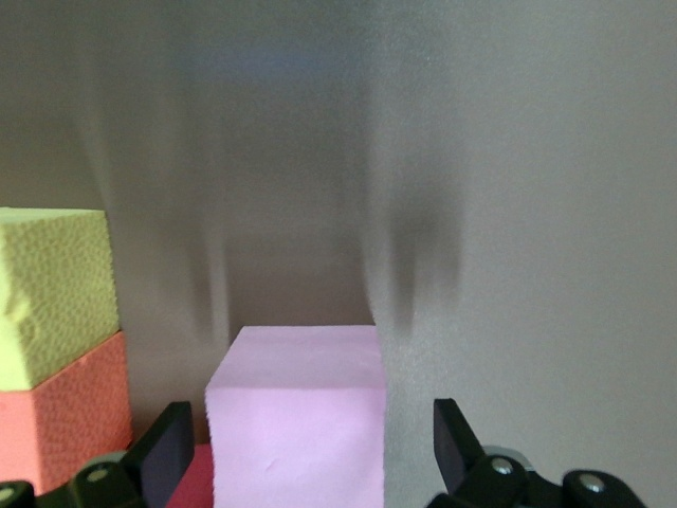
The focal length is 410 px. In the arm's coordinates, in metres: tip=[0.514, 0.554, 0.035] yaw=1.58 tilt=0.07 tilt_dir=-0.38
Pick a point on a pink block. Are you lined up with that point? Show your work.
Pink block: pixel (297, 392)
Going straight down, the gripper lands at: (314, 404)
Offset right in the picture ≈ -0.003 m
Offset up in the picture ≈ 0.021 m
Picture right, in the arm's axes = (cos(yaw), sin(yaw)) = (cos(1.58), sin(1.58)) = (-0.009, 1.000)
Picture up, in the arm's axes = (-sin(yaw), cos(yaw)) = (-1.000, -0.009)
Move = offset right × picture right + offset up × picture up = -0.003 × (-0.009, 1.000) + 0.021 × (-1.000, -0.009) = (-0.021, -0.003) m
Target = tip + move = (0.514, 0.554) + (-0.021, -0.003) = (0.493, 0.551) m
Distance to move = √((-0.021)² + (-0.003)²) = 0.021 m
Lined up (within 0.02 m)? 0.021 ≥ 0.02, so no
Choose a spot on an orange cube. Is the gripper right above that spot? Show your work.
Orange cube: pixel (65, 422)
Going straight down, the gripper lands at: (314, 404)
Offset right in the picture ≈ -0.097 m
Offset up in the picture ≈ -0.003 m
Picture right, in the arm's axes = (cos(yaw), sin(yaw)) = (cos(1.58), sin(1.58)) = (-0.009, 1.000)
Picture up, in the arm's axes = (-sin(yaw), cos(yaw)) = (-1.000, -0.009)
Move = offset right × picture right + offset up × picture up = -0.097 × (-0.009, 1.000) + (-0.003) × (-1.000, -0.009) = (0.004, -0.097) m
Target = tip + move = (0.514, 0.554) + (0.004, -0.097) = (0.518, 0.457) m
Distance to move = √(0.004² + (-0.097)²) = 0.097 m
Lined up (within 0.02 m)? 0.097 ≥ 0.02, so no
